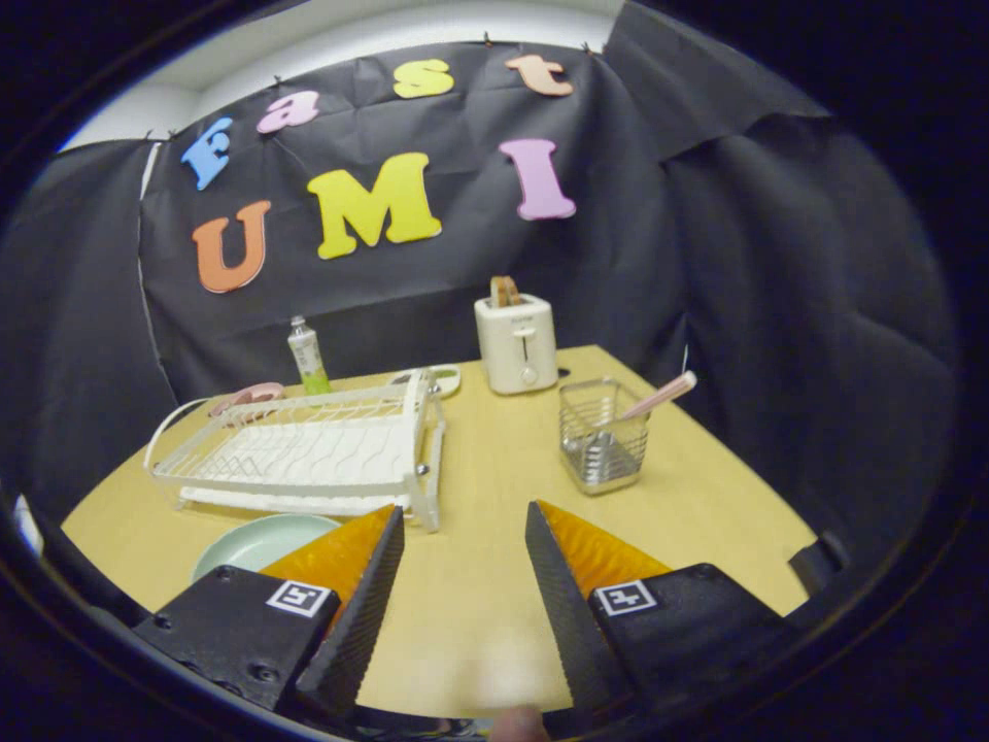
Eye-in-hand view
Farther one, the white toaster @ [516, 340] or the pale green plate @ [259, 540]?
the white toaster
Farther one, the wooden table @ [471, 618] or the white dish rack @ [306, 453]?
the white dish rack
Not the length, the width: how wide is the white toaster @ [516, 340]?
Probably around 128mm.
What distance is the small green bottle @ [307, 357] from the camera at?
About 634mm from the camera.
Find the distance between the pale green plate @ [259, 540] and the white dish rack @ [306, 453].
Straight line: 204mm.
